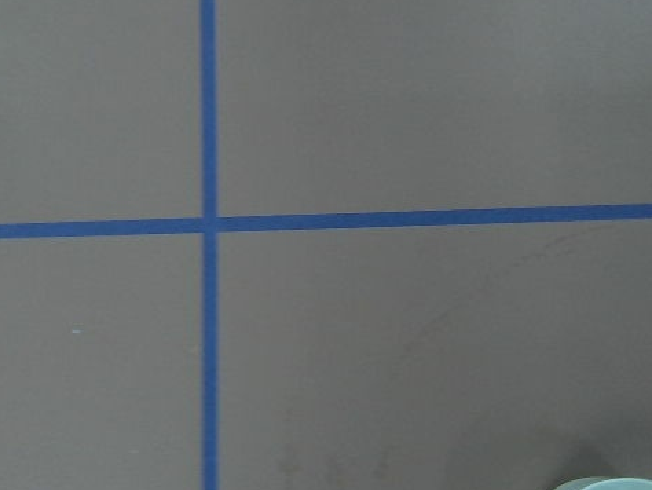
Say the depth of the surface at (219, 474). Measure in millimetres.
That's 407 mm.
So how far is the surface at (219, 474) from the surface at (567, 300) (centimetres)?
That's roughly 25.4 cm.
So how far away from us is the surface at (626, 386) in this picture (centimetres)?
Looks like 42.3 cm.
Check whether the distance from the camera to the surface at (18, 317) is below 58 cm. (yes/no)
Yes
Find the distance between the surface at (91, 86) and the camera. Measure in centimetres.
Its depth is about 42.4 cm.
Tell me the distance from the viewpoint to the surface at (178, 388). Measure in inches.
It's 16.2 in away.
